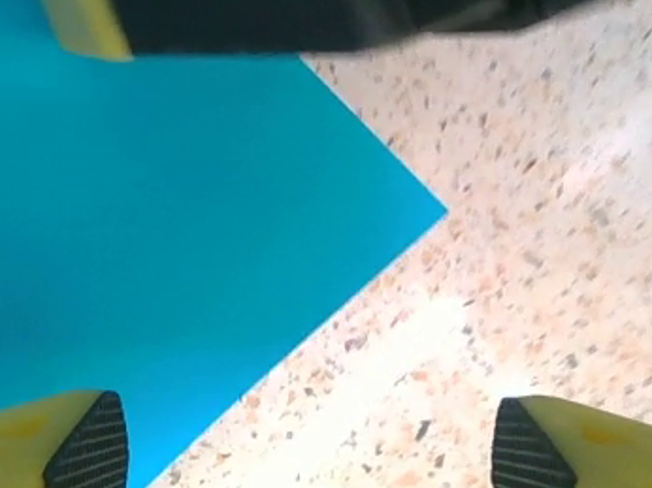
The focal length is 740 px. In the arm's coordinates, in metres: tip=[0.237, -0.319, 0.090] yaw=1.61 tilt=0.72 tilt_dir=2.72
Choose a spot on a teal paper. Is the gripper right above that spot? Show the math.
Teal paper: at (59, 221)
Going straight down, the gripper lands at: (187, 361)
Offset right in the image ≈ -0.029 m
Offset up in the image ≈ 0.030 m
Image right, in the arm's axes = (cos(yaw), sin(yaw)) = (cos(1.61), sin(1.61)) = (-0.039, 0.999)
Image up, in the arm's axes = (-sin(yaw), cos(yaw)) = (-0.999, -0.039)
Move = offset right · image right + offset up · image up = -0.029 · (-0.039, 0.999) + 0.030 · (-0.999, -0.039) = (-0.029, -0.030) m
New position = tip + move = (0.237, -0.319) + (-0.029, -0.030) = (0.208, -0.349) m
Length of the move = √((-0.029)² + (-0.030)²) = 0.042 m
Lined up (within 0.02 m)? 0.042 ≥ 0.02, so no
